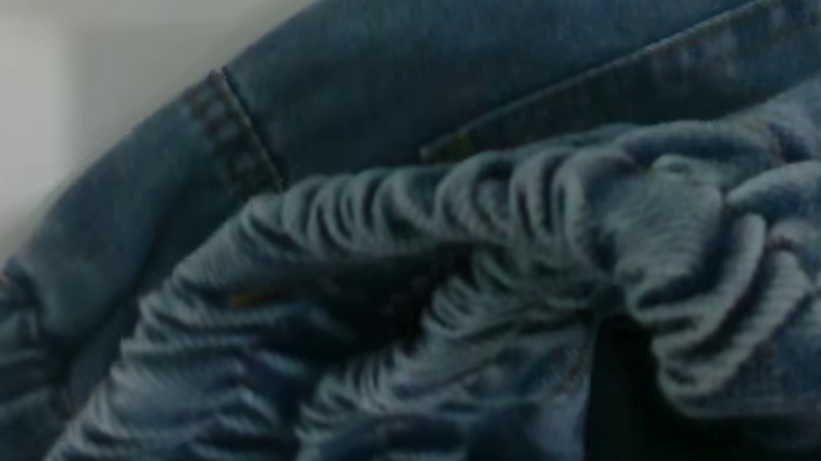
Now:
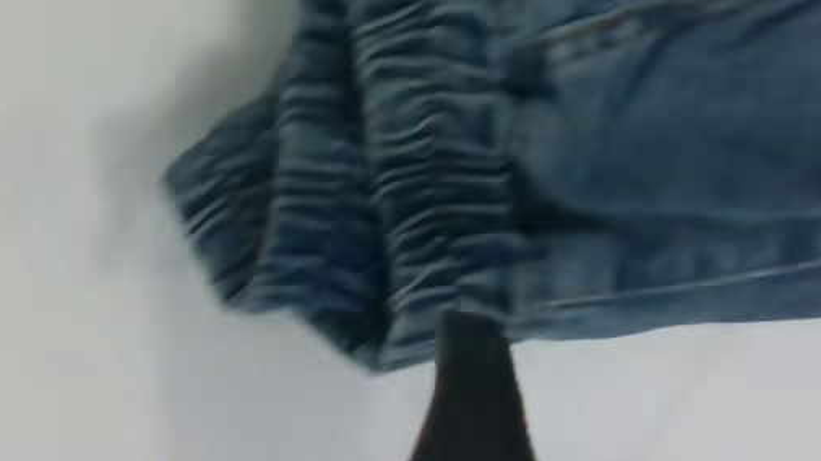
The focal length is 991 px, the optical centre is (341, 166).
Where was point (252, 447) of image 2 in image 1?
out of view
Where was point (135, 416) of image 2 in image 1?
out of view
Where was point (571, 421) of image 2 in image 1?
out of view
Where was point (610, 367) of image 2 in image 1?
out of view
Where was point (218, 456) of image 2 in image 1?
out of view
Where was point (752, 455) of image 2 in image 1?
out of view
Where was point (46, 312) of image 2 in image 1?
out of view
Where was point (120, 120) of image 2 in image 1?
out of view
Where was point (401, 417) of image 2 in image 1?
out of view
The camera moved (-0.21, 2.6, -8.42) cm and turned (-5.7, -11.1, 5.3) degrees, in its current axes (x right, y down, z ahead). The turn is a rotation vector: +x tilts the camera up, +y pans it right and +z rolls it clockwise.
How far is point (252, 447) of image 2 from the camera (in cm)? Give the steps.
Same point in image 1: out of view, so can't triangulate
Depth ≈ 33.4 cm
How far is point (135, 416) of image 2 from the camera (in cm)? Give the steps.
Same point in image 1: out of view, so can't triangulate
Depth ≈ 32.9 cm
